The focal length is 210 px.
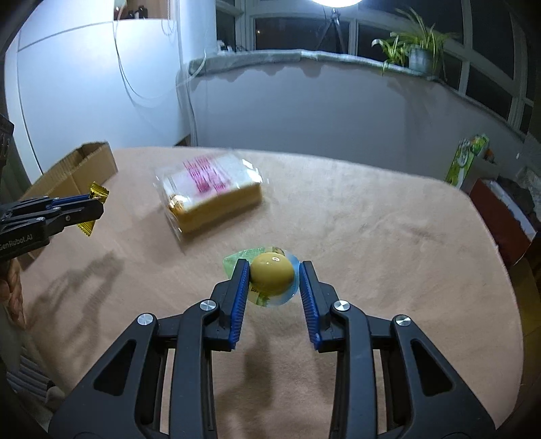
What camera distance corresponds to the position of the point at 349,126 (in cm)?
64.8

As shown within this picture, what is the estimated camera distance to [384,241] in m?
0.194

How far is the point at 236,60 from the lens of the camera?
0.579m

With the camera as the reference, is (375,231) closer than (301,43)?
Yes

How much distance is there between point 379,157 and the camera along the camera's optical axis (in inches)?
26.93

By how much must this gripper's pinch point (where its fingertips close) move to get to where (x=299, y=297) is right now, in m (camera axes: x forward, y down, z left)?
(0.026, 0.030, -0.021)

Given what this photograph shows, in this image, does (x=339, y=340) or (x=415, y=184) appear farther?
(x=415, y=184)

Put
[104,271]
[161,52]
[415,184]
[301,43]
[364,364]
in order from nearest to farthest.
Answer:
[364,364] < [104,271] < [415,184] < [161,52] < [301,43]

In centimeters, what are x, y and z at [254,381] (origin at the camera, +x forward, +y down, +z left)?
(10.4, 11.1, 1.2)

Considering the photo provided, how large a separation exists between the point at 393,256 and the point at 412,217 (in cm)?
7.7

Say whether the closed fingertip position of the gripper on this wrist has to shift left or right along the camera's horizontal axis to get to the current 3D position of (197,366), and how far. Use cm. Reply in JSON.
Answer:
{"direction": "left", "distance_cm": 2.3}

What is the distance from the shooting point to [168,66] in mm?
555

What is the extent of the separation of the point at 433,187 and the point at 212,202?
336mm

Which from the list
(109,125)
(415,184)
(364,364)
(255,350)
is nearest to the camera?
(364,364)

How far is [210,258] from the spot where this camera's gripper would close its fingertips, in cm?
8.2

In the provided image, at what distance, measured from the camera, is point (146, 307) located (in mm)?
141

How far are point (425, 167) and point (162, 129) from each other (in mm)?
1027

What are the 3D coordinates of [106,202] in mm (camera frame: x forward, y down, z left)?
(252, -17, 261)

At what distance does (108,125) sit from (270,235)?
571 millimetres

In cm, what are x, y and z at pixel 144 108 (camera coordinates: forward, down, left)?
(53.1, -34.9, 42.2)

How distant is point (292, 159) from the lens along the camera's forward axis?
1.064ft

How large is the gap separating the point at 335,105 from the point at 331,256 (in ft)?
2.006

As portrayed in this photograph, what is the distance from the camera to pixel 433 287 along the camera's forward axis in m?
0.144

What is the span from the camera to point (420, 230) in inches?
7.94

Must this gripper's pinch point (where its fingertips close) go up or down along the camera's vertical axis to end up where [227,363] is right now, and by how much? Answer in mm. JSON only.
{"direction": "down", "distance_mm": 67}

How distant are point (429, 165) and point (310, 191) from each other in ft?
2.326

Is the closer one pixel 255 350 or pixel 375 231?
pixel 255 350
